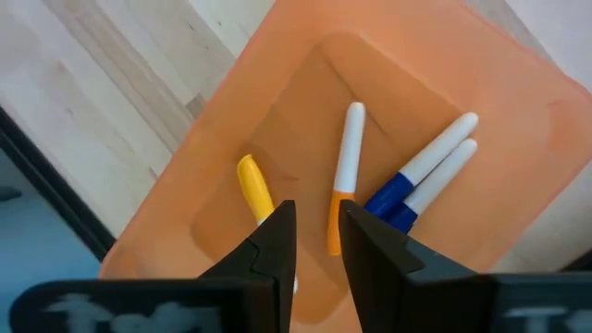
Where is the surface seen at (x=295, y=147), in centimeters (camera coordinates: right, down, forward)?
(0.0, -1.2, 18.3)

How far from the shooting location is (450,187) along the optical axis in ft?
0.580

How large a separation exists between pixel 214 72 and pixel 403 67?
11.2 cm

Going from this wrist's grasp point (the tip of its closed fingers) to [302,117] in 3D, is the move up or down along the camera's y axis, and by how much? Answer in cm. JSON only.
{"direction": "up", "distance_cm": 4.8}

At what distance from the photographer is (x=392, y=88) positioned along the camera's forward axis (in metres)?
0.174

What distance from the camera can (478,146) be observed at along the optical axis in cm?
17.3

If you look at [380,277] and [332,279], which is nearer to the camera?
[380,277]

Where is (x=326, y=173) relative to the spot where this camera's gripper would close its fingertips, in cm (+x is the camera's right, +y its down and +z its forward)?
(0.9, -1.5, 7.4)

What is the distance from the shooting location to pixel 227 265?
2.44 inches

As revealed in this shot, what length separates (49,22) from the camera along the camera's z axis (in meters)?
0.188

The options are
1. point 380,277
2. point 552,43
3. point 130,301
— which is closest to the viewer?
point 130,301

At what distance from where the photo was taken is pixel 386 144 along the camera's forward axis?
0.178m

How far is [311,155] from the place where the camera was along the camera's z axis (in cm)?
18.3

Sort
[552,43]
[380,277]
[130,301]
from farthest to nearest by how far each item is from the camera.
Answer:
[552,43], [380,277], [130,301]

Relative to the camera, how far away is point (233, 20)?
0.582 feet

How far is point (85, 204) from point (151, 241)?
0.171 ft

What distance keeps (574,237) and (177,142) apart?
0.804ft

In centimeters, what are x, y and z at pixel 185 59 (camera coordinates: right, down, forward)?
(-6.7, -6.6, 18.3)

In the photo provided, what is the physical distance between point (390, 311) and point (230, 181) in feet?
0.456

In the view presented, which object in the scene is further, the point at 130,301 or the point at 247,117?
the point at 247,117

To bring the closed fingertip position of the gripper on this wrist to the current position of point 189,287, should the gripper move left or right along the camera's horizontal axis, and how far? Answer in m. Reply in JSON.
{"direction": "left", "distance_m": 0.023}

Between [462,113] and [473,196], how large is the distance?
49mm

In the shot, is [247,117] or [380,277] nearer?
[380,277]

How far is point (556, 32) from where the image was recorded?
0.533 feet

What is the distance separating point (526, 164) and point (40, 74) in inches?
12.00

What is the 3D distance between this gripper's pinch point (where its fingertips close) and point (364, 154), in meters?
0.081

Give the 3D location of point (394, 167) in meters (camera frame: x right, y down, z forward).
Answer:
(0.059, 0.000, 0.179)
